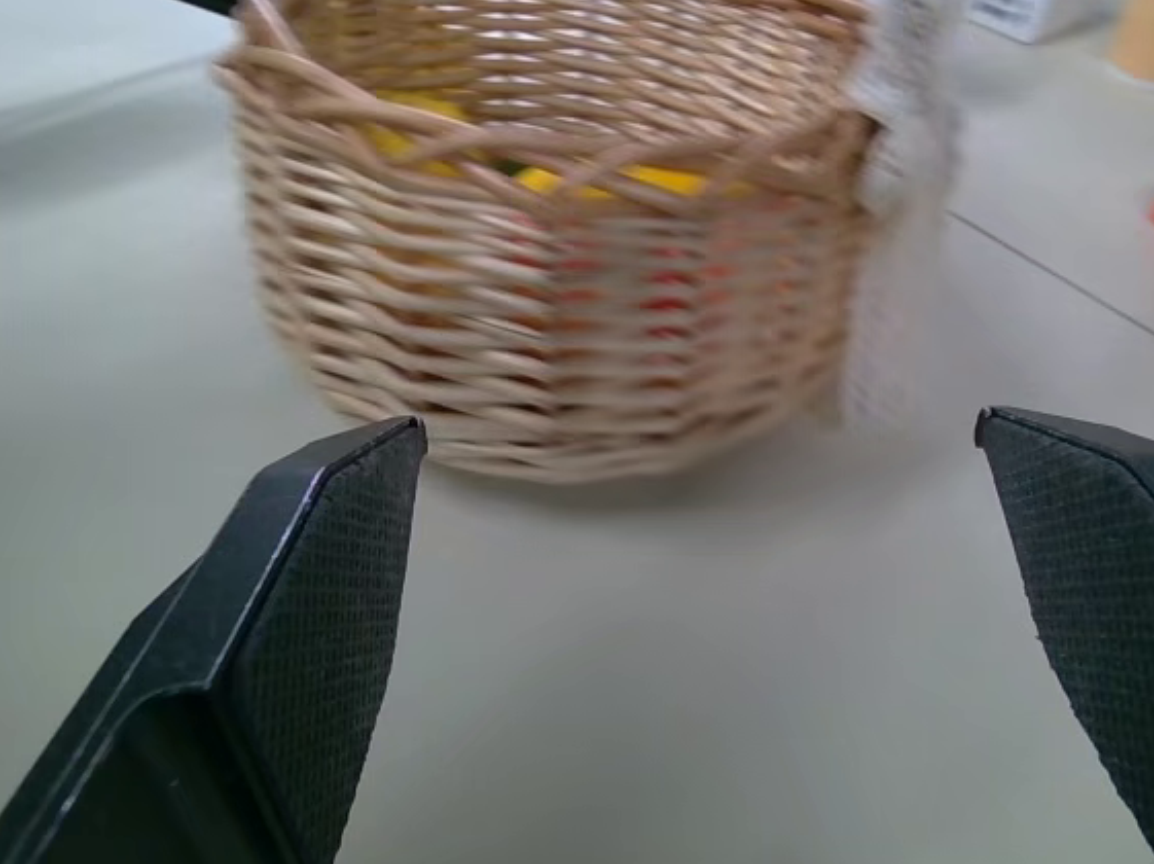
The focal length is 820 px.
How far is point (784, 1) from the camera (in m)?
0.271
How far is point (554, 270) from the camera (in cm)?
17.0
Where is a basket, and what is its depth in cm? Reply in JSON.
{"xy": [651, 305], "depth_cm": 18.3}
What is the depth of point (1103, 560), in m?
0.076
